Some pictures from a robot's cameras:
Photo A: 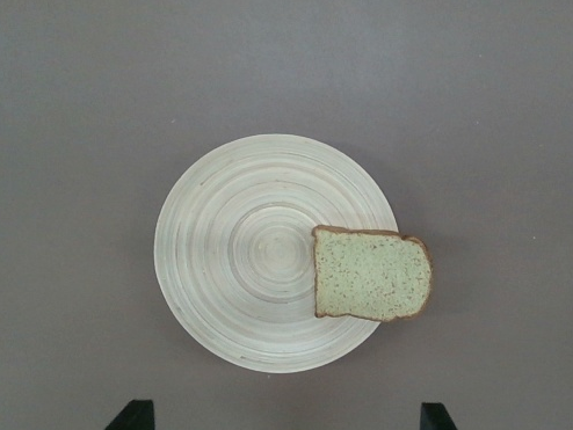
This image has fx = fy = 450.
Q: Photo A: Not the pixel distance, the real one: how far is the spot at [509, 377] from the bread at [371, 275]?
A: My estimate is 10.6 in.
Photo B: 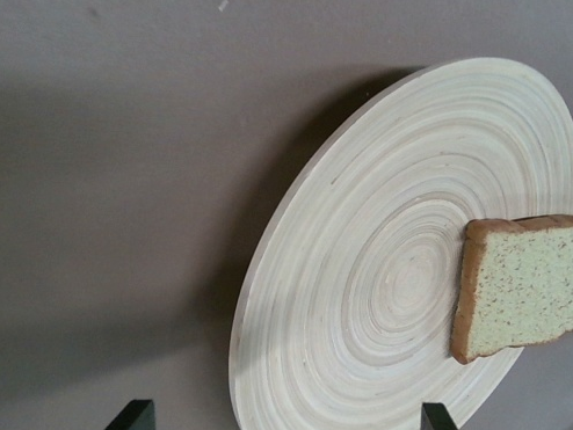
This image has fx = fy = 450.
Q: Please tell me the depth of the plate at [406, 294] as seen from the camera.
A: Approximately 12.1 in.
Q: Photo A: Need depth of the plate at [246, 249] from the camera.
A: It's 22.5 in away.
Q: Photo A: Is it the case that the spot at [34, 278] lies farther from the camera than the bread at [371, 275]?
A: yes
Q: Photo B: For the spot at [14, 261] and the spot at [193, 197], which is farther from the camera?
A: The spot at [193, 197] is the farther one.
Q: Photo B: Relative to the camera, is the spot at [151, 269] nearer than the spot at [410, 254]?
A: yes
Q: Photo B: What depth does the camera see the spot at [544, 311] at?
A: The spot at [544, 311] sits about 13.4 in away.
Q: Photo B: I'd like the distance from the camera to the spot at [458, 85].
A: Approximately 9.2 in.
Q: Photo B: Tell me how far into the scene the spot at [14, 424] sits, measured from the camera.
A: I'd say 8.0 in.
